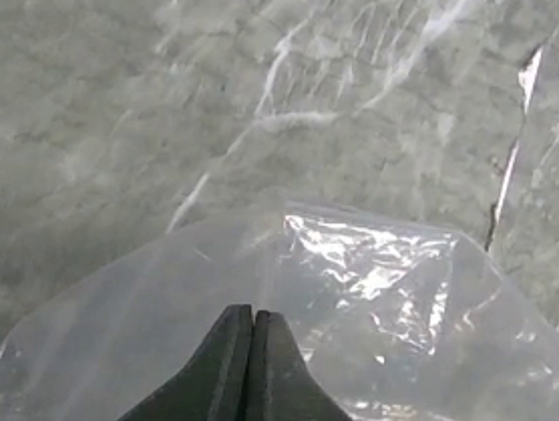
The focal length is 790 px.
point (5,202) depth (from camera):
0.186 m
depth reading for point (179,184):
0.212 m
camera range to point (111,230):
0.202 m
